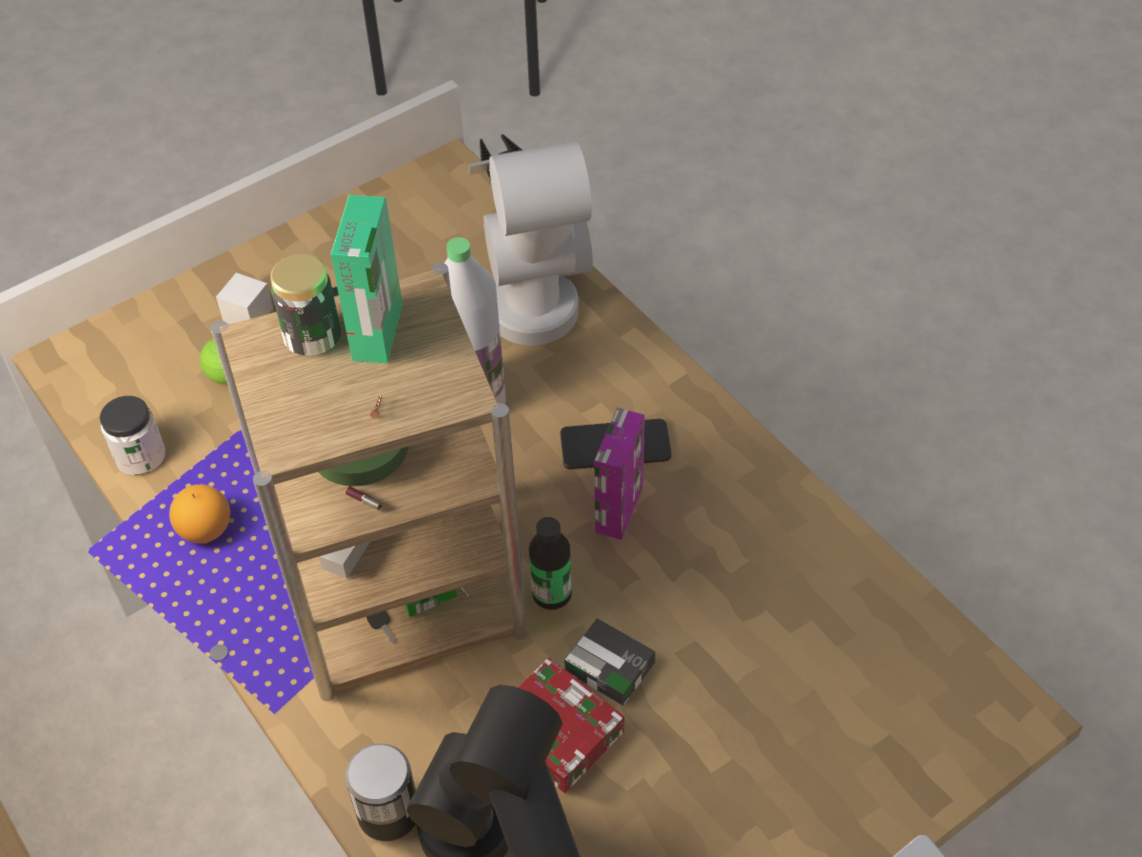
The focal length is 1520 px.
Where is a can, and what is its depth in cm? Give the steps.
Position in the image: (381, 791)
Opposite edges: (352, 801), (413, 783)
Apparent size = sqrt((413 - 352)^2 + (801 - 783)^2) = 64 px
Actual size ≈ 7.0 cm
Distance = focal length * actual size / apparent size = 1520 * 7.0 / 64 = 166.2 cm
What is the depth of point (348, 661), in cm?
191.4
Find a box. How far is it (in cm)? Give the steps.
Position in the image: (367, 278)
Opposite edges: (353, 195), (379, 362)
Apparent size = sqrt((379 - 353)^2 + (362 - 195)^2) = 169 px
Actual size ≈ 18.2 cm
Distance = focal length * actual size / apparent size = 1520 * 18.2 / 169 = 163.7 cm
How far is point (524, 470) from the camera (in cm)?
211.6
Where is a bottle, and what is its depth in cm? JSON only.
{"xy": [550, 566], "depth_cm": 189.4}
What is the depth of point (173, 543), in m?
2.052
